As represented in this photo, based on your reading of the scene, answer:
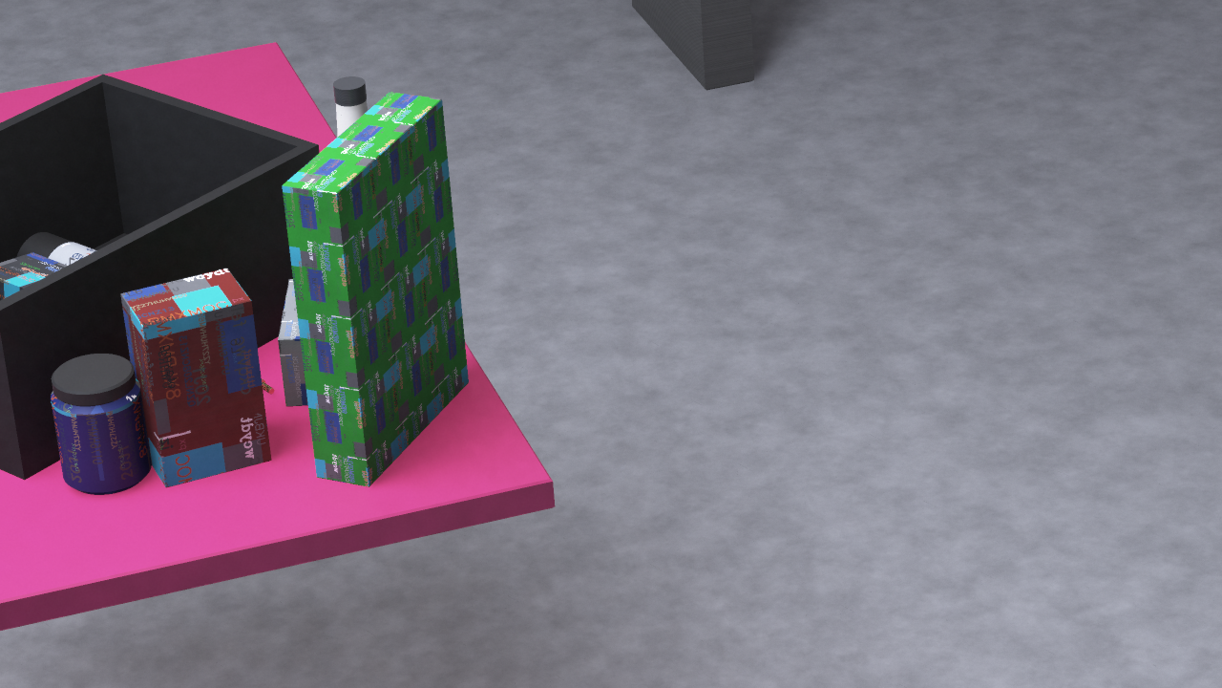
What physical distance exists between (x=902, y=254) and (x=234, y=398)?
2396 mm

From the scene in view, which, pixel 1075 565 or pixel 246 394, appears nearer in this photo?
pixel 246 394

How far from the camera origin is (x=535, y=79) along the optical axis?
6030 millimetres

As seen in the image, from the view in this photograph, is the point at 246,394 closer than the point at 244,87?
Yes

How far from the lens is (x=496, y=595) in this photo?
4.603 m

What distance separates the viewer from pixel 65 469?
10.257ft

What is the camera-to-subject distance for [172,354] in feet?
10.085

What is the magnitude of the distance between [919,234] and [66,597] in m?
2.634

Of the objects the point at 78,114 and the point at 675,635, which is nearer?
the point at 78,114

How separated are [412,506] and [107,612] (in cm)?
164.0

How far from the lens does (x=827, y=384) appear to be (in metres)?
5.039

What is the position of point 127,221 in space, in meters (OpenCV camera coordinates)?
(-0.487, -0.124, 3.564)

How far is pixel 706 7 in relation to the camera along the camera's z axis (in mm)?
5874

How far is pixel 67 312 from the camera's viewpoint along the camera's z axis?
314.2cm

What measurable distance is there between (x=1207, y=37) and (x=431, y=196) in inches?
123.14

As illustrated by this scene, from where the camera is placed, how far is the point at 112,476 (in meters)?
3.112

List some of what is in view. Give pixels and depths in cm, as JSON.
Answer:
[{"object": "jar", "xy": [100, 424], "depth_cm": 308.6}]

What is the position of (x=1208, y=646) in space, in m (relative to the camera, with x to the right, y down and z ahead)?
(0.742, 0.375, 4.397)
